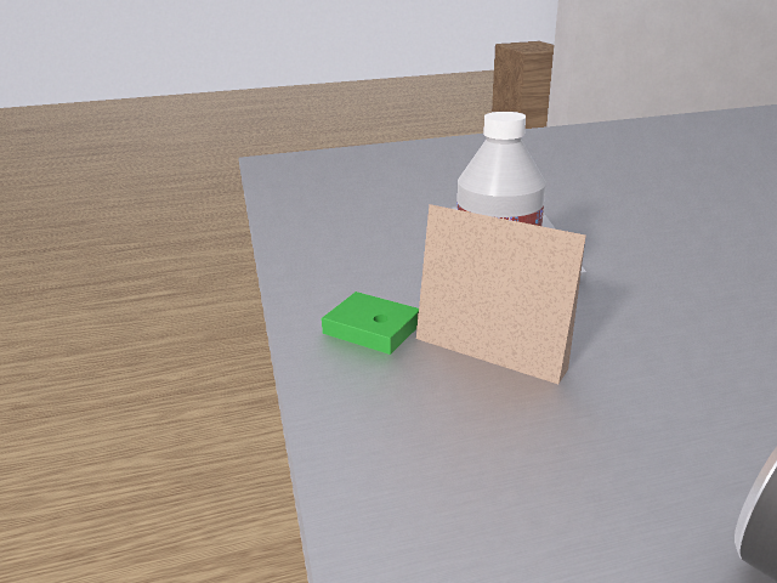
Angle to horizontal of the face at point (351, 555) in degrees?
0
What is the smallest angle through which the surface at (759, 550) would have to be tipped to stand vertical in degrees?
10
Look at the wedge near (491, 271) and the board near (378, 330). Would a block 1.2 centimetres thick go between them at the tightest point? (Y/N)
N
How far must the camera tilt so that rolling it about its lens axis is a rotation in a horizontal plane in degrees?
61
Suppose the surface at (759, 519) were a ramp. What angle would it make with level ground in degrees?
78
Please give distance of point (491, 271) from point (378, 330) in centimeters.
9.9
